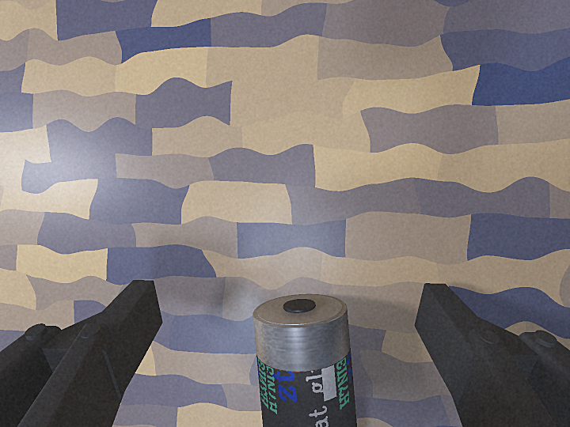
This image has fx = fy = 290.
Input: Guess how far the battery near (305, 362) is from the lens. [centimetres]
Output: about 8.7 cm
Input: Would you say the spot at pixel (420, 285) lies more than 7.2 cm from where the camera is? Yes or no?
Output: yes
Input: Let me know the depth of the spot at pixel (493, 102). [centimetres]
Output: about 10.8 cm
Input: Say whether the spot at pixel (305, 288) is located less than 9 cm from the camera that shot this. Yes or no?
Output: no
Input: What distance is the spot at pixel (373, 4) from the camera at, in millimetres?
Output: about 113 mm
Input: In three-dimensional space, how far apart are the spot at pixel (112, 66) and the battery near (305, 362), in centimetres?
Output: about 14.2 cm
